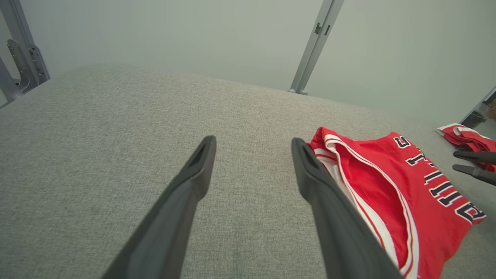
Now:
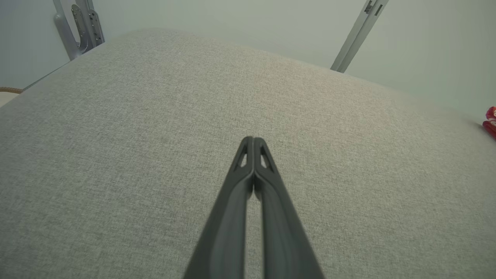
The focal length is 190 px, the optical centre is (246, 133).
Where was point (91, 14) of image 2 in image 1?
[31, 49]
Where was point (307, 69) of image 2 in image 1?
[263, 96]
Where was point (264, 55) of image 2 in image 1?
[219, 85]
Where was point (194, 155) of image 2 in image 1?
[132, 228]
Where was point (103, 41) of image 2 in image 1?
[47, 76]
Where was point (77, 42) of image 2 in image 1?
[16, 78]
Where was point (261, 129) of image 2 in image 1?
[214, 177]
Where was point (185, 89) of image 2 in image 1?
[125, 139]
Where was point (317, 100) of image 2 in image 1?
[274, 132]
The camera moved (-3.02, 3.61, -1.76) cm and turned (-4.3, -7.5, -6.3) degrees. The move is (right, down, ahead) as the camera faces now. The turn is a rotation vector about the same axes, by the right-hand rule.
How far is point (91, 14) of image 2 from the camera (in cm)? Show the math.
Same point in image 1: (31, 49)
Lens distortion: too large to triangulate
Estimated depth: about 68.1 cm
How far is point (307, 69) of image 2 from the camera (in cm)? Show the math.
Same point in image 1: (263, 96)
Lens distortion: small
Corrected for the turn = (263, 96) rotated by (4.3, 7.5, 6.3) degrees = (294, 84)
Shift in y = 84 - 69 = 15 px
Pixels from centre = 84 - 133 = -49 px
Depth = (focal length * move down - pixels from centre * move ahead) / shift = (190 * 3.61 - (-49) * (-1.76)) / 15 = (685.9 - 86.24) / 15 = 599.66 / 15 = 40.0 cm
